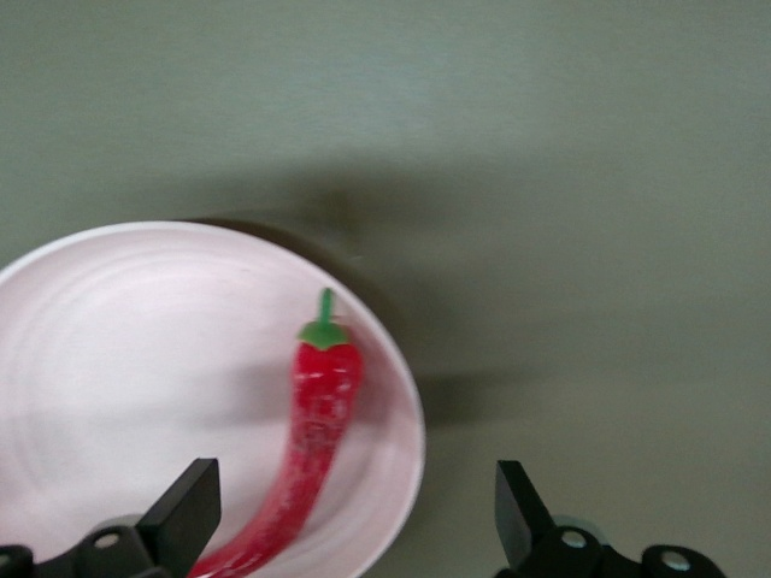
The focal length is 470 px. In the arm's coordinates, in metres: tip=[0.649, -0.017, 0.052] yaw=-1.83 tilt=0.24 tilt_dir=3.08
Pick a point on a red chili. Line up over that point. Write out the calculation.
Red chili: at (328, 364)
Where the gripper would land: (361, 395)
Error right in the picture ≈ -0.012 m
Error up in the picture ≈ 0.025 m
Picture right, in the arm's axes = (cos(yaw), sin(yaw)) = (cos(-1.83), sin(-1.83)) = (-0.256, -0.967)
Picture up, in the arm's axes = (-sin(yaw), cos(yaw)) = (0.967, -0.256)
Move = error right * picture right + error up * picture up = -0.012 * (-0.256, -0.967) + 0.025 * (0.967, -0.256) = (0.027, 0.005) m
Goal = tip + move = (0.649, -0.017) + (0.027, 0.005) = (0.676, -0.012) m
Length of the move = sqrt(0.027^2 + 0.005^2) = 0.027 m
Lined up already (within 0.02 m)? 0.027 >= 0.02, so no
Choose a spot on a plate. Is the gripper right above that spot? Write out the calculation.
Plate: at (148, 342)
Where the gripper would land: (361, 395)
Error right in the picture ≈ -0.091 m
Error up in the picture ≈ 0.029 m
Picture right, in the arm's axes = (cos(yaw), sin(yaw)) = (cos(-1.83), sin(-1.83)) = (-0.256, -0.967)
Picture up, in the arm's axes = (-sin(yaw), cos(yaw)) = (0.967, -0.256)
Move = error right * picture right + error up * picture up = -0.091 * (-0.256, -0.967) + 0.029 * (0.967, -0.256) = (0.051, 0.081) m
Goal = tip + move = (0.649, -0.017) + (0.051, 0.081) = (0.700, 0.064) m
Length of the move = sqrt(0.051^2 + 0.081^2) = 0.096 m
Lined up (within 0.02 m)? 0.096 >= 0.02, so no
